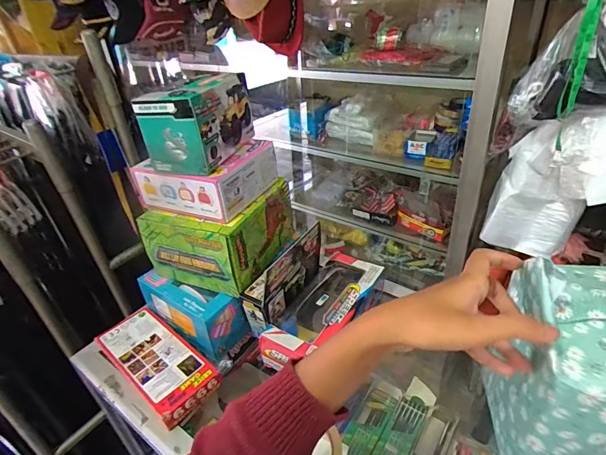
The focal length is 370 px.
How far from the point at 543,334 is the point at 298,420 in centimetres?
18.8

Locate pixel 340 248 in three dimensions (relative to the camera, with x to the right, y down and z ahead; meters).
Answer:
(0.142, 0.079, 1.421)

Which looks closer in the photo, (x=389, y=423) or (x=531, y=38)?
(x=389, y=423)

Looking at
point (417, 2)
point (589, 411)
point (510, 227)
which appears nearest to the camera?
point (589, 411)

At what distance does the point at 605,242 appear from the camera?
2.802 ft

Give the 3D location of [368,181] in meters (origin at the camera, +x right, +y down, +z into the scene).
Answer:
(0.224, -0.157, 1.272)

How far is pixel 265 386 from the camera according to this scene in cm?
31.1

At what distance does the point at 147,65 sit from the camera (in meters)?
1.990

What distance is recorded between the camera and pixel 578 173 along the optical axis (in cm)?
68.9

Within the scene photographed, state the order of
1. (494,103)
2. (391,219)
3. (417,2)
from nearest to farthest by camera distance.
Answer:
(494,103)
(391,219)
(417,2)

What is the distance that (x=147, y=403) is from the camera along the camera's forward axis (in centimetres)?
43.7

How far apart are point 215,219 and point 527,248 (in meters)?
0.752

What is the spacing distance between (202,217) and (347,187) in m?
0.883

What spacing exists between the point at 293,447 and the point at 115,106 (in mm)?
540

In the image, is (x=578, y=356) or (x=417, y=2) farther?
(x=417, y=2)

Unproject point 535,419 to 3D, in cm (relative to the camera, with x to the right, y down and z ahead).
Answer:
(18.4, 15.1, 29.3)

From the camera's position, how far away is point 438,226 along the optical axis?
1.050 m

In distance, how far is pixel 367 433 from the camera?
2.001 ft

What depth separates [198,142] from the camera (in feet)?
1.344

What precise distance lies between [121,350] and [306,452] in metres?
0.303

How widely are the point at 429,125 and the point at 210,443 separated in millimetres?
1064

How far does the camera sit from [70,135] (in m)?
0.574

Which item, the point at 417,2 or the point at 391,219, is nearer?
the point at 391,219
